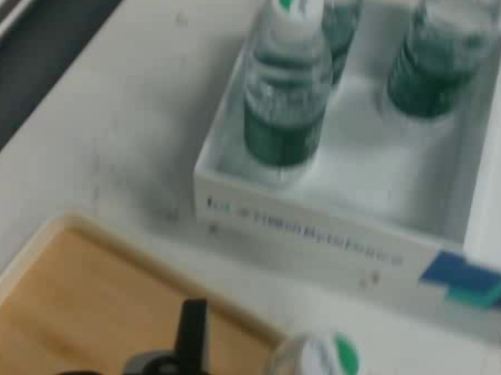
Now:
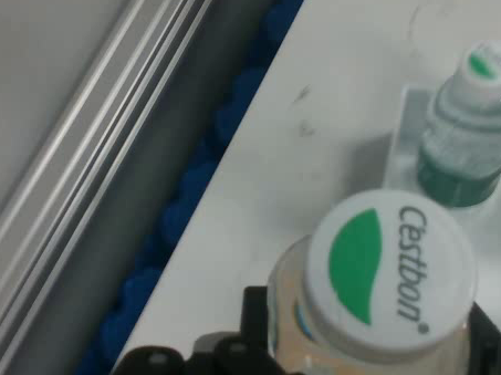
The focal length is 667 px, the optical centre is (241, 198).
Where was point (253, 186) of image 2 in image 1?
[123, 62]
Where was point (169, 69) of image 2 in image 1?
out of view
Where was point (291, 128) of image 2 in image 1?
[167, 17]
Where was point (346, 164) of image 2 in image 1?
[213, 54]
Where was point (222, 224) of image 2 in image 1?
[87, 91]
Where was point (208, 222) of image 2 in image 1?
[72, 88]
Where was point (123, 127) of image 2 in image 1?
[1, 6]
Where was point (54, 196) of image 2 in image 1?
out of view
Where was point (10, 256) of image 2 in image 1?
out of view
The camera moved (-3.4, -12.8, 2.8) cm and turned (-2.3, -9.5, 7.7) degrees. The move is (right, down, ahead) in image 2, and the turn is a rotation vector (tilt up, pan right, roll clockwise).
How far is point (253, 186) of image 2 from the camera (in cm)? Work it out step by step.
Match in image 1: (123, 62)
Lens distortion: small
Corrected for the turn = (123, 62) rotated by (2.3, 9.5, -7.7) degrees = (215, 46)
Parallax in y = 46 - 186 = -140 px
Pixels from centre = 46 - 198 = -152 px
Depth = (focal length · move down - pixels from centre · move ahead) / parallax = (667 · (-12.8) - (-152) · 2.8) / (-140) = (-8537.6 - (-425.6)) / (-140) = -8112 / (-140) = 57.9 cm
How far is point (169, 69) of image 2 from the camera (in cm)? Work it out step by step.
Match in image 1: out of view, so can't triangulate
Depth ≈ 73.7 cm
